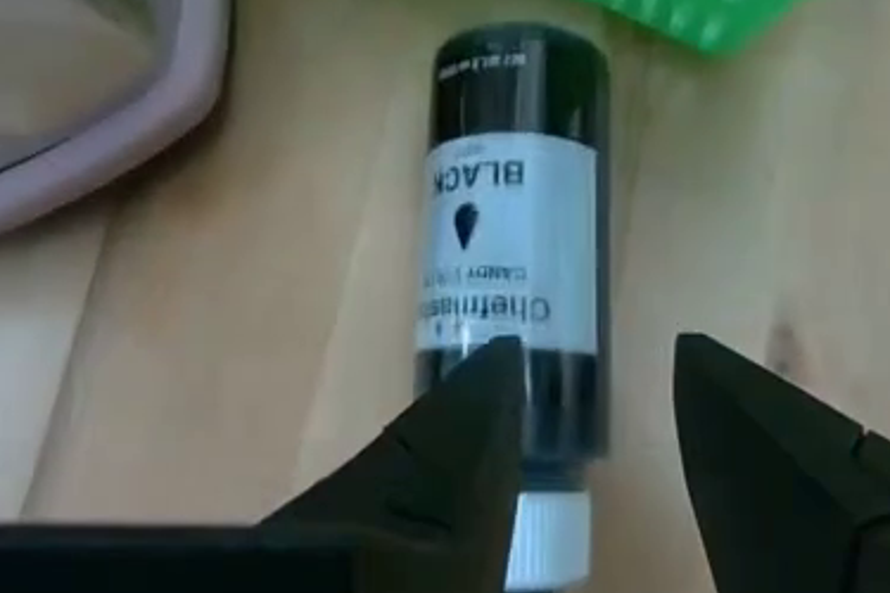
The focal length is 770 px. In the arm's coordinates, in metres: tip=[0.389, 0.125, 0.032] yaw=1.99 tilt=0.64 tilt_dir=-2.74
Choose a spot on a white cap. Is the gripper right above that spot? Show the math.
White cap: at (539, 551)
Going straight down, the gripper lands at: (594, 375)
Gap right in the picture ≈ -0.009 m
Gap up in the picture ≈ -0.028 m
Picture right, in the arm's axes = (cos(yaw), sin(yaw)) = (cos(1.99), sin(1.99)) = (-0.407, 0.913)
Picture up, in the arm's axes = (-sin(yaw), cos(yaw)) = (-0.913, -0.407)
Move = gap right × picture right + gap up × picture up = -0.009 × (-0.407, 0.913) + (-0.028) × (-0.913, -0.407) = (0.029, 0.003) m
Goal = tip + move = (0.389, 0.125) + (0.029, 0.003) = (0.418, 0.128) m
Length of the move = √(0.029² + 0.003²) = 0.029 m
Lined up (within 0.02 m)? 0.029 ≥ 0.02, so no
